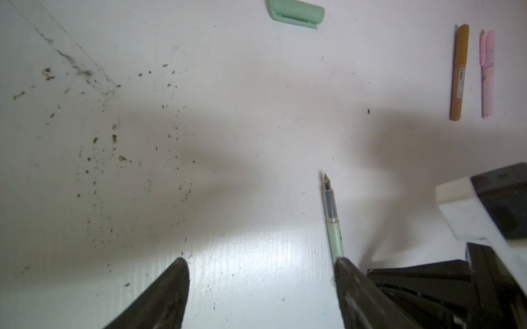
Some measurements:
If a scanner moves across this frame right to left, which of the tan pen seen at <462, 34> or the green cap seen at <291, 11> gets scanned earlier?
The tan pen
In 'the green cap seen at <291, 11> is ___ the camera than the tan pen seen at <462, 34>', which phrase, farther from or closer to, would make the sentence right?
Closer to
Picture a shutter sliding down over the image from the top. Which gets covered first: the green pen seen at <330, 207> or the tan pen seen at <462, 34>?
The tan pen
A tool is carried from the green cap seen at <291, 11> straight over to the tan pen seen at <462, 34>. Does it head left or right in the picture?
Right
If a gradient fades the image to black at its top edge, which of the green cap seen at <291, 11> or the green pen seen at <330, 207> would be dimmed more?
The green cap
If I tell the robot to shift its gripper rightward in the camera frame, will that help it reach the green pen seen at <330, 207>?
Yes
